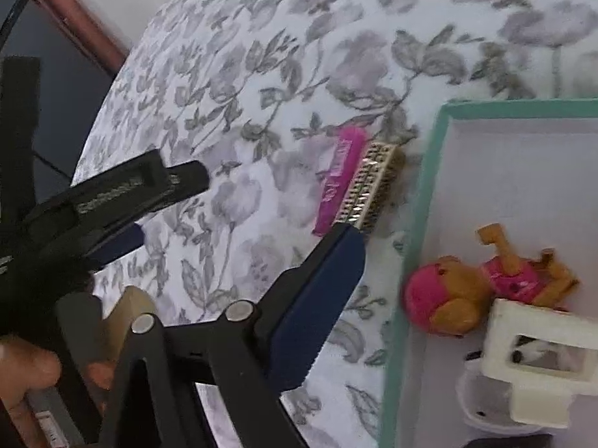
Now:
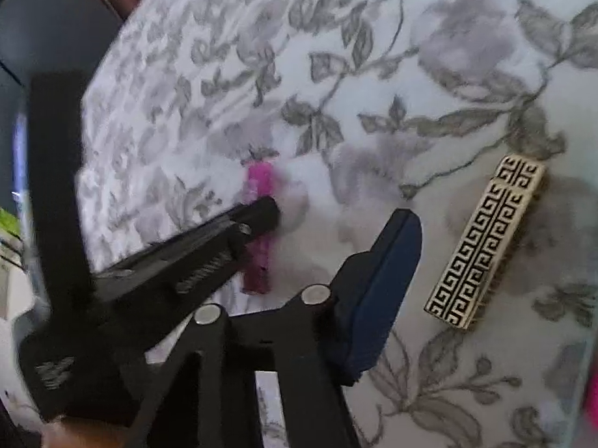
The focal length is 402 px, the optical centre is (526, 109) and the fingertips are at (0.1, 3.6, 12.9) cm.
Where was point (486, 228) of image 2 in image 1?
[359, 191]
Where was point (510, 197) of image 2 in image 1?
[373, 169]
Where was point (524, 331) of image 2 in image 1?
[387, 263]
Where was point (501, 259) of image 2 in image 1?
[367, 211]
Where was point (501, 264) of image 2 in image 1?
[368, 215]
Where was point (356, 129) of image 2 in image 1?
[289, 138]
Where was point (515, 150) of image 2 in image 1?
[384, 139]
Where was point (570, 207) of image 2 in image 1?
[418, 175]
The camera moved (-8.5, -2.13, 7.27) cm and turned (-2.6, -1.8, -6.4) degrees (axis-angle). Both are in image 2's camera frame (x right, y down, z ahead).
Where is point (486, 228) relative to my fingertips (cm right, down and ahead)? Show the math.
Match in image 1: (359, 191)
Lens distortion: too large to triangulate
Estimated depth ≈ 16.4 cm
Right of the camera ≈ -1.7 cm
Down from the camera ≈ 5.1 cm
Offset = (right, down, depth) - fingertips = (-1.7, 5.1, 16.4) - (0.1, 3.6, 12.9) = (-1.8, 1.5, 3.5) cm
Would the fingertips close on that exact spot? no
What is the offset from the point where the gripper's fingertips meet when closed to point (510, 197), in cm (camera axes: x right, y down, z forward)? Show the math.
Match in image 1: (373, 169)
Lens distortion: too large to triangulate
Estimated depth ≈ 17.0 cm
Right of the camera = (x - centre x) * depth / focal length = (510 - 526) * 17.0 / 402 = -0.7 cm
Down from the camera = (y - centre y) * depth / focal length = (197 - 109) * 17.0 / 402 = 3.7 cm
Offset = (right, down, depth) - fingertips = (-0.7, 3.7, 17.0) - (0.1, 3.6, 12.9) = (-0.8, 0.1, 4.1) cm
Would the fingertips close on that exact spot? no
